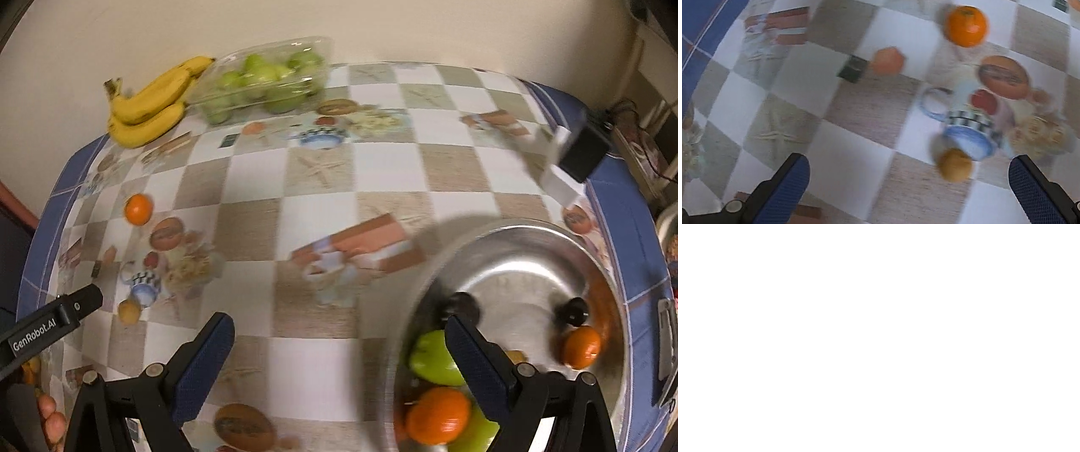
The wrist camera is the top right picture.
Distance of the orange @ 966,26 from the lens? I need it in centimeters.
19.0 centimeters

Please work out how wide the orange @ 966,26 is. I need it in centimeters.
3.9 centimeters

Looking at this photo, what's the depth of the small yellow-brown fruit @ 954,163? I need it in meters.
0.158 meters

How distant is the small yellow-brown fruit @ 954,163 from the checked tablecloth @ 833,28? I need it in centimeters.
16.9 centimeters

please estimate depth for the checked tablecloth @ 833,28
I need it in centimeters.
22.8 centimeters

